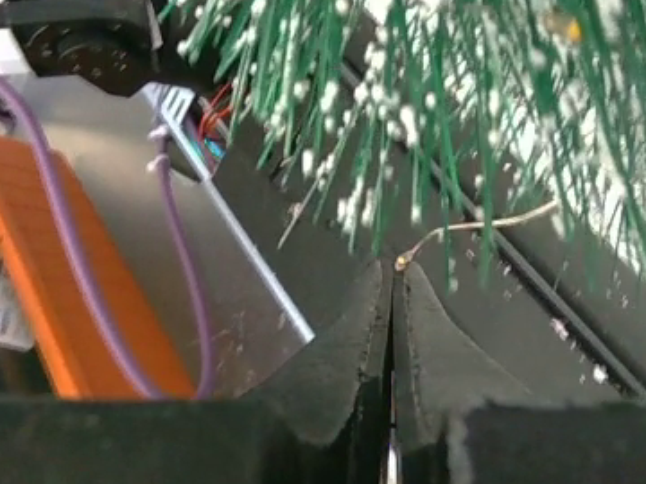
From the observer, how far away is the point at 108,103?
0.600 metres

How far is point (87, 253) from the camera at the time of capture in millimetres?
527

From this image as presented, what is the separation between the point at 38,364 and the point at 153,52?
0.193 m

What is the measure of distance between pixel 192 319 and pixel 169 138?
138mm

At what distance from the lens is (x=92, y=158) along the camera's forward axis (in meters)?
0.611

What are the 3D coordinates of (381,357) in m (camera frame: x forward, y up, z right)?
(0.096, -0.015, 0.008)

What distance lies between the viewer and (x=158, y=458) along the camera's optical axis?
3.4 centimetres

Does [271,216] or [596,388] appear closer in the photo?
[596,388]

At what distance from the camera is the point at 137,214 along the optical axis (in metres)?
0.553

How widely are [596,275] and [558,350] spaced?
39mm

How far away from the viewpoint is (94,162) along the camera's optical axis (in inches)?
23.93

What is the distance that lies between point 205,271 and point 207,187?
0.191 ft

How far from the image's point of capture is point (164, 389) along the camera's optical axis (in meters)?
0.465

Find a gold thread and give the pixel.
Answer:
(471, 224)

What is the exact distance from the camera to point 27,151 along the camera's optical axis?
1.872 feet

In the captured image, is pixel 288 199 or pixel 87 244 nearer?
pixel 288 199

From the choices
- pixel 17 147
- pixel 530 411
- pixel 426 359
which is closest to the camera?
pixel 530 411

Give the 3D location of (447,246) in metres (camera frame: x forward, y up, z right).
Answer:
(0.356, -0.002, 0.064)
